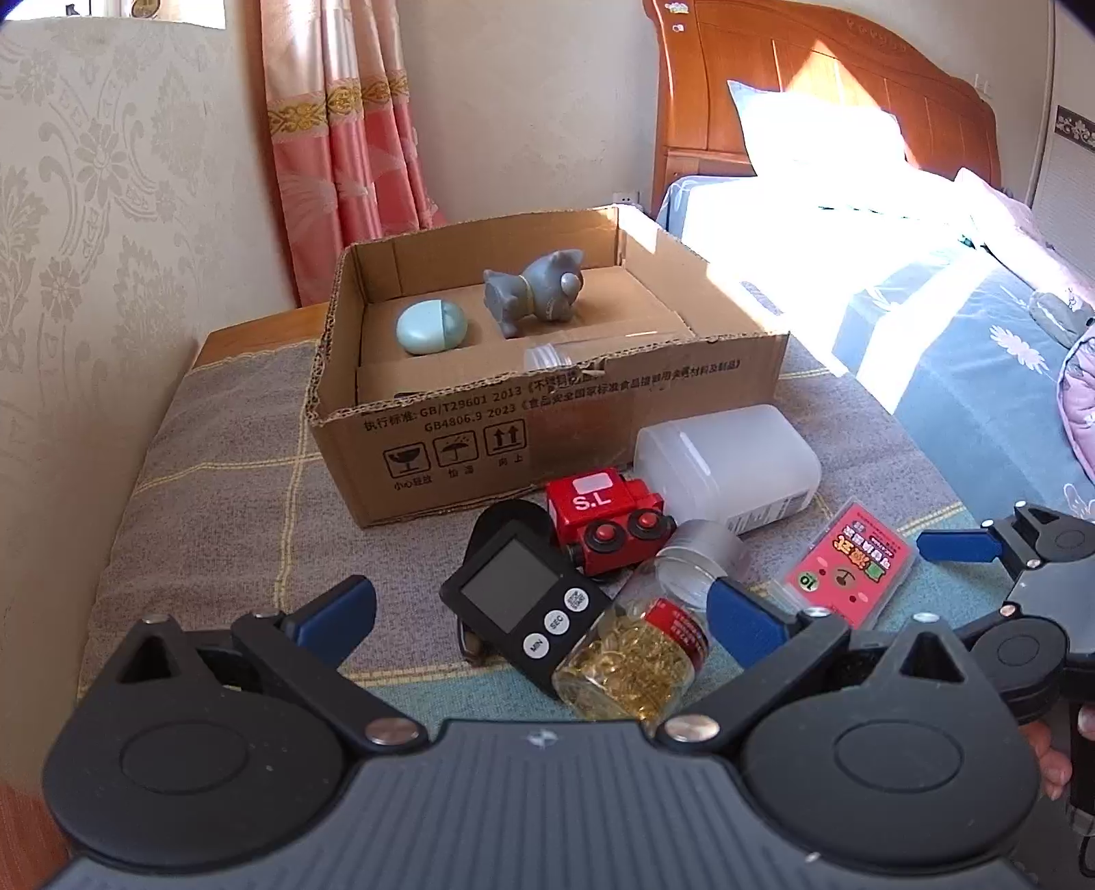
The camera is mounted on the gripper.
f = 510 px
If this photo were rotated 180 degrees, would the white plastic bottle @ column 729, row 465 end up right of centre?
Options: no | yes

no

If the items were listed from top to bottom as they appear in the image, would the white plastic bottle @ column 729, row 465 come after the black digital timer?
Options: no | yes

no

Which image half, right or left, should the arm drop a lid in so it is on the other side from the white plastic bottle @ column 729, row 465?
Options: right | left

left

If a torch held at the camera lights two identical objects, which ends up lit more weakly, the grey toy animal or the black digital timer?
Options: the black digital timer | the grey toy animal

the grey toy animal

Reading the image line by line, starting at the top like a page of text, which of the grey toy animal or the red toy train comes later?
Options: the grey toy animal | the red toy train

the red toy train

